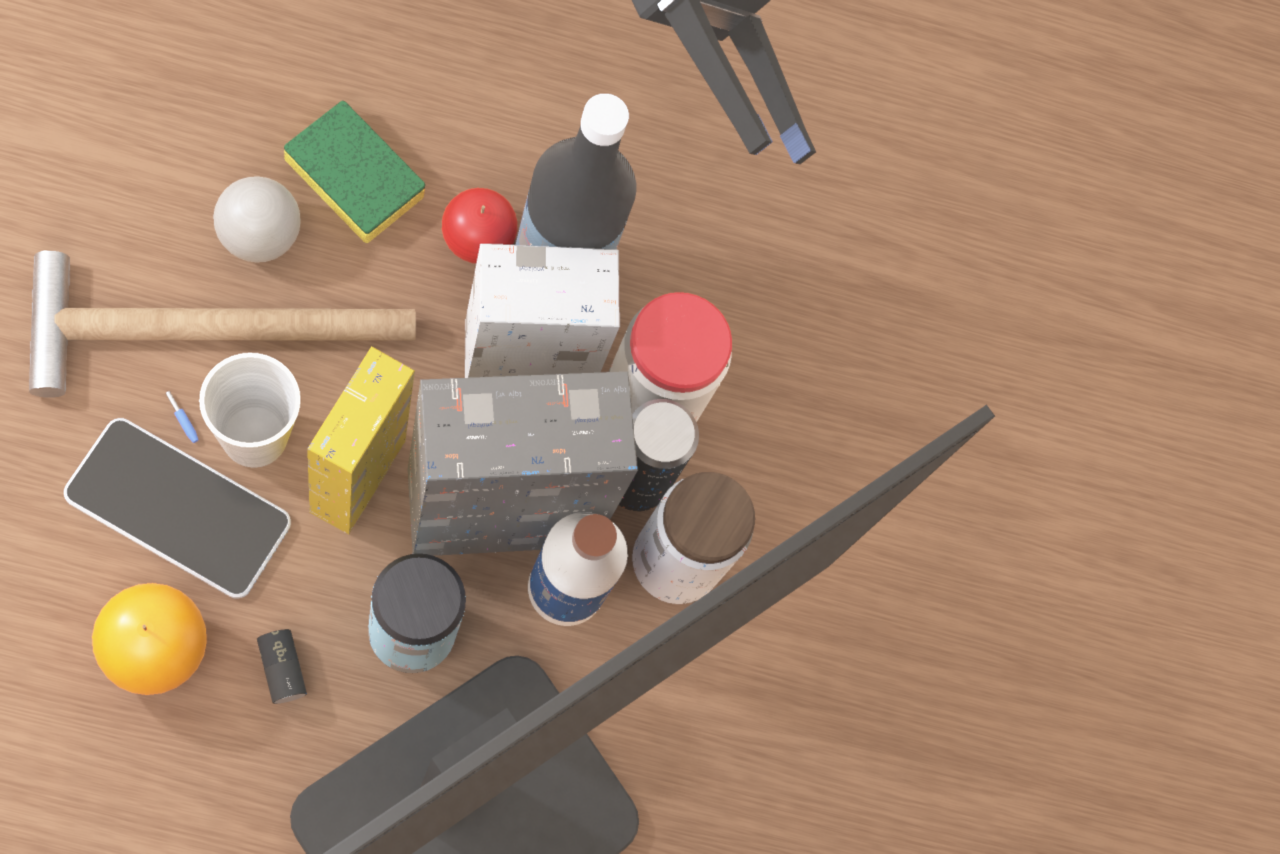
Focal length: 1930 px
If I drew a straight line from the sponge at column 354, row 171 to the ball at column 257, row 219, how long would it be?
Around 0.3 feet

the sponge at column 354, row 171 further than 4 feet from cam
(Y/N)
Y

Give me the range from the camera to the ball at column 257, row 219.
Around 4.9 feet

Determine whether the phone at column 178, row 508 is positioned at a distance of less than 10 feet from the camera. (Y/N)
Y

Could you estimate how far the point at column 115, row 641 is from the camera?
Around 4.5 feet

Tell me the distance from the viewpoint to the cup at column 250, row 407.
Around 4.9 feet

